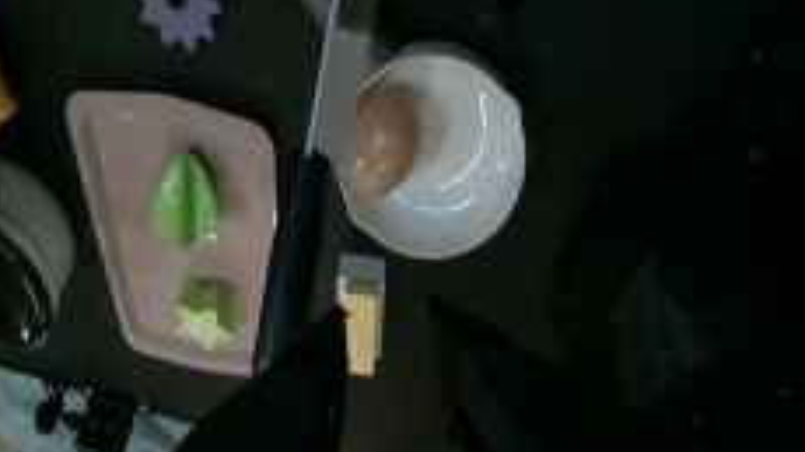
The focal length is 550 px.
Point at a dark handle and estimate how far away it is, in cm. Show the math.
Location: (288, 296)
Edge pixels: (270, 258), (315, 265)
Span in the image = √((315 − 270)² + (265 − 258)²) = 46 px
Actual span ≈ 1.2 cm
Distance = focal length × actual span ÷ span in the image = 550 × 1.2 ÷ 46 = 14.3 cm
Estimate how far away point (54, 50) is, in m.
0.361
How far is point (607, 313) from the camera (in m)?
0.405
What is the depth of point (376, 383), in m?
0.509
